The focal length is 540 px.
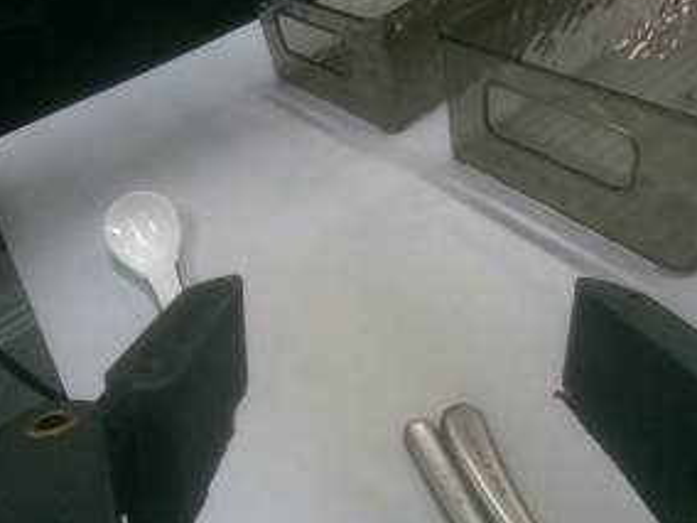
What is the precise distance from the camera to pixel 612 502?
0.177m

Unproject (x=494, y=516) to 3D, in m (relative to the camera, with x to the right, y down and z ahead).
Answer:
(0.051, 0.088, 0.180)

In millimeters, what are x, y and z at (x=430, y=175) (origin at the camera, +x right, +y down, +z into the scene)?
(49, -51, 319)

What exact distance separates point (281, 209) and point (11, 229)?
19.3cm

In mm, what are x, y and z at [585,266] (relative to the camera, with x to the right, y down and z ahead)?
(112, 2, 249)

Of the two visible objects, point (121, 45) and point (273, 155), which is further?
point (121, 45)

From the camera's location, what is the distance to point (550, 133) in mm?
301

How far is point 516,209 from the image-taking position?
0.284 meters

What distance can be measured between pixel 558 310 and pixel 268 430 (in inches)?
5.38

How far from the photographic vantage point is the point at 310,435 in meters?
0.216

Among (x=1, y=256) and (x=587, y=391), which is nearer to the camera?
(x=587, y=391)

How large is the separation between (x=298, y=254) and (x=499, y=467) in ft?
0.505

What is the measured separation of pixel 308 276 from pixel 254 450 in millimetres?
96

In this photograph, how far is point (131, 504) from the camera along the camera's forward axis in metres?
0.069

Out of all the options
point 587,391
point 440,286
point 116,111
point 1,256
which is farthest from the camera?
point 1,256

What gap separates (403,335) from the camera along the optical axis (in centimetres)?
24.2

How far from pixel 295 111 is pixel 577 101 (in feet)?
0.748

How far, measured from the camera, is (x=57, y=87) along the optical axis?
3.517ft

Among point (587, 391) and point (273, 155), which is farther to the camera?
point (273, 155)

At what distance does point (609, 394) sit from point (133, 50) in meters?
1.173

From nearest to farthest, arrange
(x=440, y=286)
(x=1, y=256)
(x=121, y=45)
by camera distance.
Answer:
(x=440, y=286)
(x=121, y=45)
(x=1, y=256)

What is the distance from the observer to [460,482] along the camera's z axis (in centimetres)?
19.1

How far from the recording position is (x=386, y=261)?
0.277 meters
